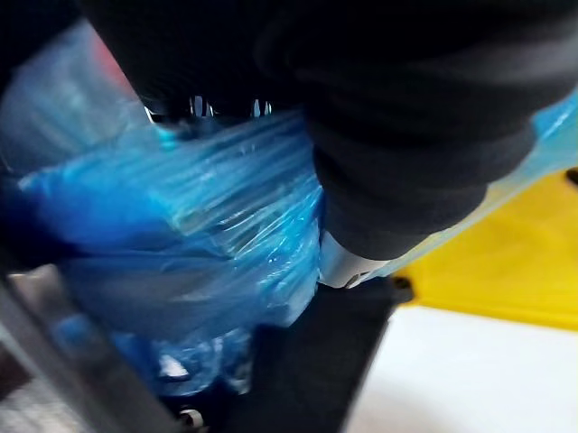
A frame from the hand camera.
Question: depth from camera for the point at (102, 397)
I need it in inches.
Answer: 2.9 inches

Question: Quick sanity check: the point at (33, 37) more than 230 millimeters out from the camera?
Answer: no

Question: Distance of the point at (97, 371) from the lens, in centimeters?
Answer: 7.6 centimeters

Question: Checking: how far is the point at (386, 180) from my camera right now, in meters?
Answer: 0.076 meters

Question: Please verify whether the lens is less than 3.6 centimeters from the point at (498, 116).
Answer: no

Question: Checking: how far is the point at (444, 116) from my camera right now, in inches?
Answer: 2.3 inches

